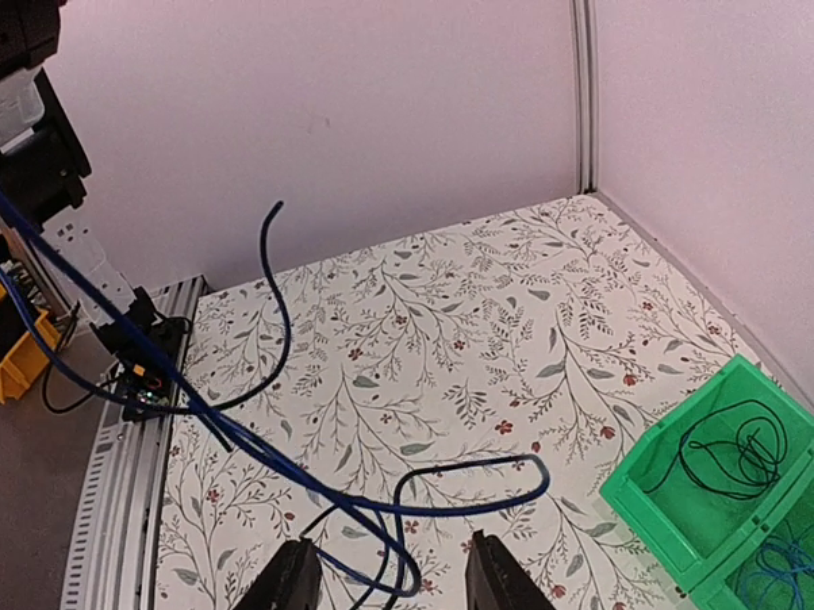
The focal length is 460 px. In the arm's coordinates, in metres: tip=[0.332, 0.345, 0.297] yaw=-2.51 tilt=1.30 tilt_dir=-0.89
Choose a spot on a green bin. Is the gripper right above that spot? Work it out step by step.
Green bin: at (652, 507)
Spot straight below the gripper: below the picture
Gap right in the picture ≈ 0.167 m
Gap up in the picture ≈ 0.092 m
Picture right, in the arm's axes = (cos(yaw), sin(yaw)) = (cos(-2.51), sin(-2.51)) = (-0.807, -0.590)
Picture up, in the arm's axes = (-sin(yaw), cos(yaw)) = (0.590, -0.807)
Move = gap right × picture right + gap up × picture up = 0.167 × (-0.807, -0.590) + 0.092 × (0.590, -0.807) = (-0.080, -0.173) m
Target = tip + move = (0.332, 0.345) + (-0.080, -0.173) = (0.252, 0.172) m
Distance to move = √((-0.080)² + (-0.173)²) = 0.191 m
Lined up (within 0.02 m)? 0.191 ≥ 0.02, so no
